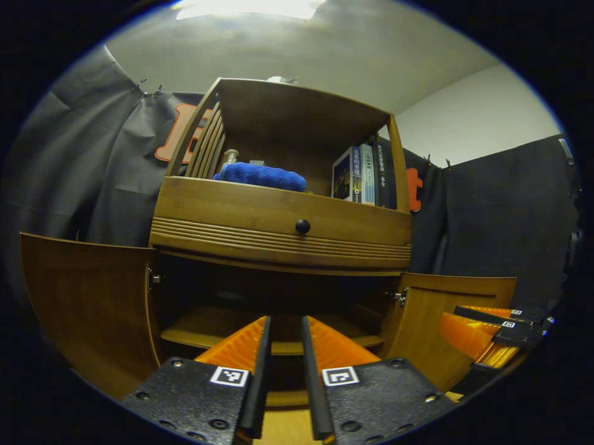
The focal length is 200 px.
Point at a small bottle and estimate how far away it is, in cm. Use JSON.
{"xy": [230, 156], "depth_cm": 58.0}
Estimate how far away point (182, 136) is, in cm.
36.6
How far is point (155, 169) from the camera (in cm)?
62.4
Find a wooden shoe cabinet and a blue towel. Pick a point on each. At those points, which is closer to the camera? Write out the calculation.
Wooden shoe cabinet: at (279, 228), depth ≈ 33.7 cm
Blue towel: at (262, 175), depth ≈ 38.9 cm
Compare the depths: 33.7 < 38.9
Closer: wooden shoe cabinet
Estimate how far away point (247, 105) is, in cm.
56.4
